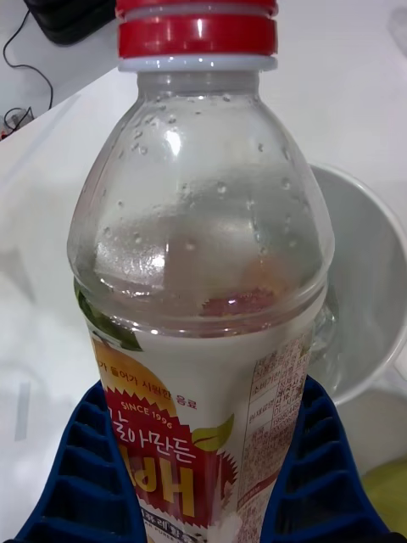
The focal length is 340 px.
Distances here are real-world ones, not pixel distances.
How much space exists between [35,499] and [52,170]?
54.1 cm

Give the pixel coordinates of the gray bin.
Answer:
(370, 279)

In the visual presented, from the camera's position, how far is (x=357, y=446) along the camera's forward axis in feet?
1.324

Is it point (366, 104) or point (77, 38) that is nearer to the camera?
point (366, 104)

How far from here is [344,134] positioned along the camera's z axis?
52.2 cm

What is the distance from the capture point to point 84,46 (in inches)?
74.95

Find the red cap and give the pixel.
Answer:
(197,35)

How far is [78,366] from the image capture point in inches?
19.89

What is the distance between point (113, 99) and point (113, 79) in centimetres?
5.2

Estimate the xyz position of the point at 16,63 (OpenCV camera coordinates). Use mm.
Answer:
(-1095, -1259, 1964)

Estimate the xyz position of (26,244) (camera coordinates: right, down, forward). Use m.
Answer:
(-0.308, -0.052, 0.589)

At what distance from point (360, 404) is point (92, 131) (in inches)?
25.01

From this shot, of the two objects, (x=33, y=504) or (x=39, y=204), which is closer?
(x=33, y=504)

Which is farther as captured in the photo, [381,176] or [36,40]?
[36,40]

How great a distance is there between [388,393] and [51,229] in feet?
1.893

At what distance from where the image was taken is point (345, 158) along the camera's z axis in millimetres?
511

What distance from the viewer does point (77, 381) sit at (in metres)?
0.499

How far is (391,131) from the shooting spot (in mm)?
506

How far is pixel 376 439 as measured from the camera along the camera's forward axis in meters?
0.402
